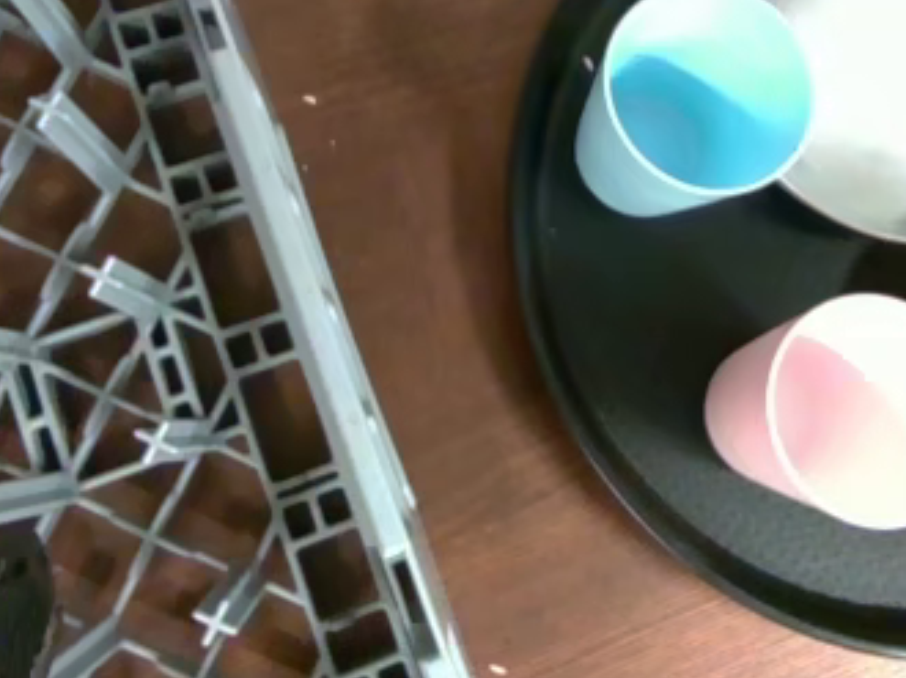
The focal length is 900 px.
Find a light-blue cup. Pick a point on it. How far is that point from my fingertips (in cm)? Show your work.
Where the fingertips would meet: at (484, 578), depth: about 9.5 cm
Light-blue cup: at (701, 97), depth: about 35.5 cm
Ahead = object depth - fingertip depth = 35.5 - 9.5 = 26.0 cm
Right of the fingertips: about 8.4 cm
Down from the fingertips: about -9.9 cm
Total distance = sqrt(ahead^2 + right^2 + down^2) = sqrt(26.0^2 + 8.4^2 + (-9.9)^2) = 29.1 cm
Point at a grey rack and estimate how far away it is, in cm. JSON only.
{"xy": [171, 385], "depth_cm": 33.6}
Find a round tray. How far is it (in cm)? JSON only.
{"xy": [652, 292], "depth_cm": 37.9}
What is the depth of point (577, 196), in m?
0.381
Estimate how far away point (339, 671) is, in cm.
32.3
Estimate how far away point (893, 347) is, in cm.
31.5
